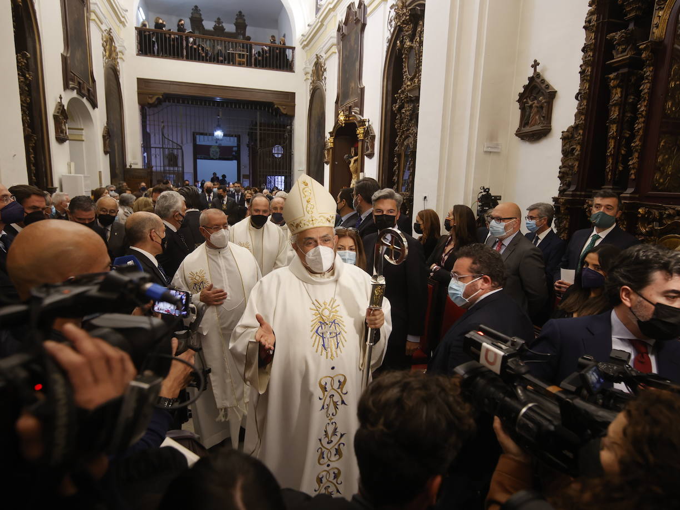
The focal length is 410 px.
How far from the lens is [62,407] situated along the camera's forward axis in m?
0.54

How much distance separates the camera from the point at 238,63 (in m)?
16.3

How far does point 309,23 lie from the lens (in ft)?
49.9

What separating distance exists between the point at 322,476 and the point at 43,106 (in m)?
7.83

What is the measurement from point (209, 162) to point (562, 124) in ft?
68.5

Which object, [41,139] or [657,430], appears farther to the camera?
[41,139]

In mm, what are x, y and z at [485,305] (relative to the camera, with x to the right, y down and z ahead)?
(726, 255, 2057)

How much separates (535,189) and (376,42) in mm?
5708

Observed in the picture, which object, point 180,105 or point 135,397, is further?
point 180,105

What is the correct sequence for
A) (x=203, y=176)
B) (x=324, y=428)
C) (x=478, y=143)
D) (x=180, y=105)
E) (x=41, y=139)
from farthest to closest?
(x=203, y=176) → (x=180, y=105) → (x=41, y=139) → (x=478, y=143) → (x=324, y=428)

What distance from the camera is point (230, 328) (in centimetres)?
322

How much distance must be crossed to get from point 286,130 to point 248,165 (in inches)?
204

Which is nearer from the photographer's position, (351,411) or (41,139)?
(351,411)

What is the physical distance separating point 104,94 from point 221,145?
1135 centimetres

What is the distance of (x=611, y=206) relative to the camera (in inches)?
146

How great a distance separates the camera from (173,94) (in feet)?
51.3

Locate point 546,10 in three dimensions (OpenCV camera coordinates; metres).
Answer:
(2.49, -2.95, 4.96)

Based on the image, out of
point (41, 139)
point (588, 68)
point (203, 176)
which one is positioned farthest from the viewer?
point (203, 176)

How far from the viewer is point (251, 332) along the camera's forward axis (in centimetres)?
208

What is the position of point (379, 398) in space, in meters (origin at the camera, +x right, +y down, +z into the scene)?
(0.10, 0.38, 1.07)

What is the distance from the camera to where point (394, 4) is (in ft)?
26.6

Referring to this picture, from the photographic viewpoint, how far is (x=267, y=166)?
61.9 ft

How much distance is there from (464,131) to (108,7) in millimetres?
12420
